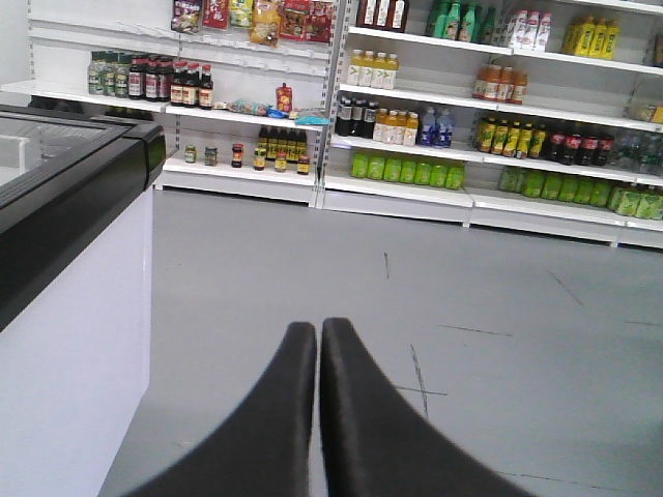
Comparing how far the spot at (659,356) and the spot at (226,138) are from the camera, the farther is the spot at (226,138).
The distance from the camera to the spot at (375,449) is 0.3 ft.
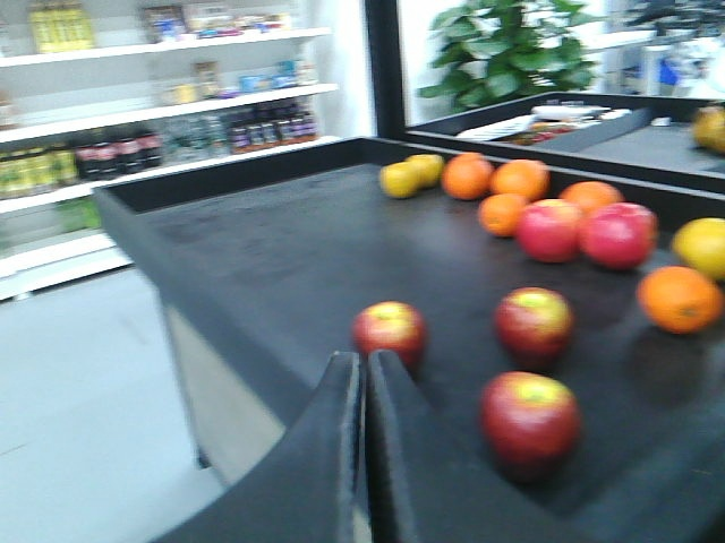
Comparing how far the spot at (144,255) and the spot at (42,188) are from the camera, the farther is the spot at (42,188).
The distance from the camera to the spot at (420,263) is 2.9 ft.
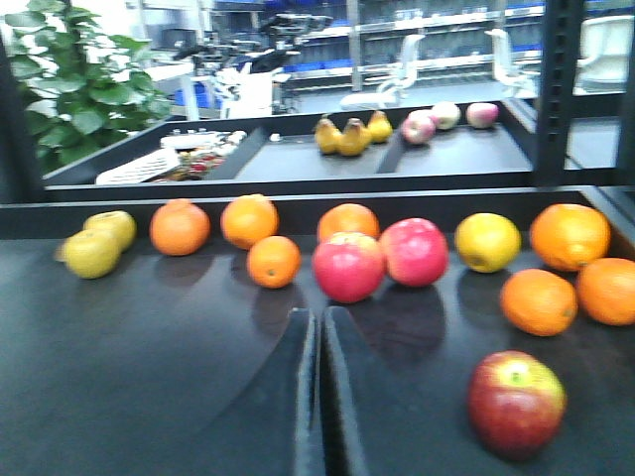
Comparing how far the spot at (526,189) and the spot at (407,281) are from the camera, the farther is the spot at (526,189).
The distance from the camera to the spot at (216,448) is 0.2 ft.
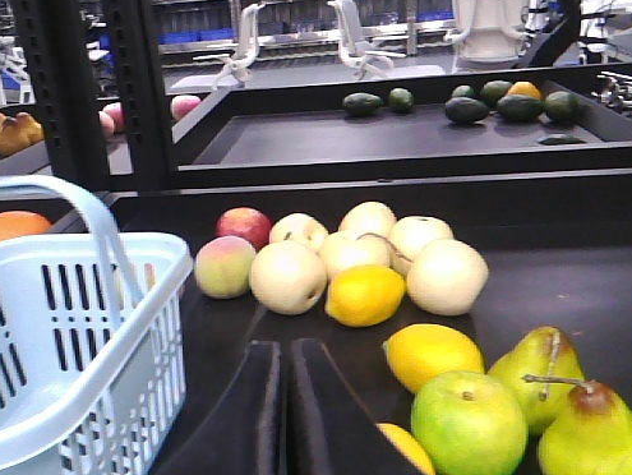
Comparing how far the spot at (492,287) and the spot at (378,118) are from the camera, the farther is the spot at (378,118).
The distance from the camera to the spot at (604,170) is 2.9 ft.
